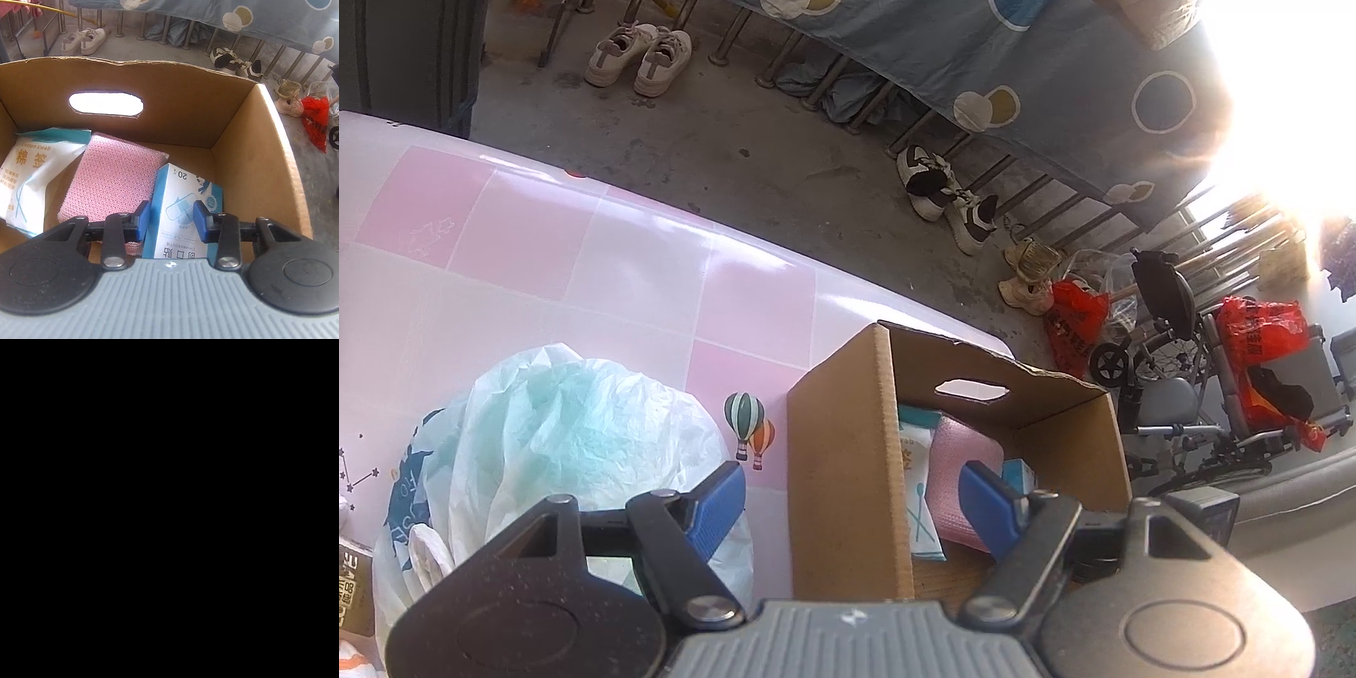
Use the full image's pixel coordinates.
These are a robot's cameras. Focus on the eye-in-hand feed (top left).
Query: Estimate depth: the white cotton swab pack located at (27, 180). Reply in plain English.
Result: Measured from the camera, the white cotton swab pack located at (27, 180) is 154 mm away.
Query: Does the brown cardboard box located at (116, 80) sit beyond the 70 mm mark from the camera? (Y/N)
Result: Y
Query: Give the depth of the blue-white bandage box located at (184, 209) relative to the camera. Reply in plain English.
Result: The blue-white bandage box located at (184, 209) lies at roughly 175 mm from the camera.
